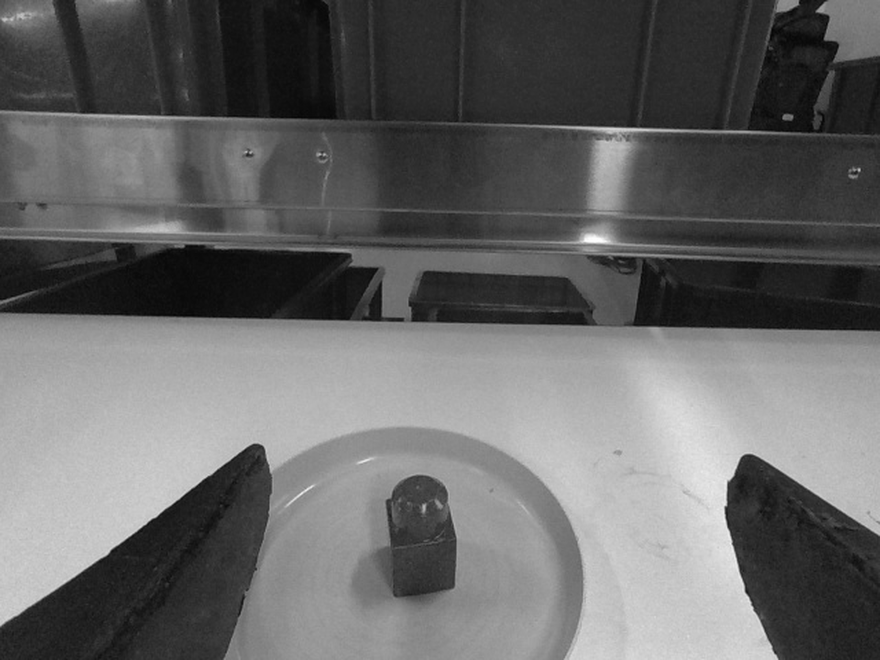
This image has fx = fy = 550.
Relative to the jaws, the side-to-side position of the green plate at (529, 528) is 3.6 cm to the right.
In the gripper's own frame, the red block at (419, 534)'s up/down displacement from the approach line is 13.0 cm down.
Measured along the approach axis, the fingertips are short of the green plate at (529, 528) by 13.4 cm.
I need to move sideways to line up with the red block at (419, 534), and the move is 2.2 cm to the left.
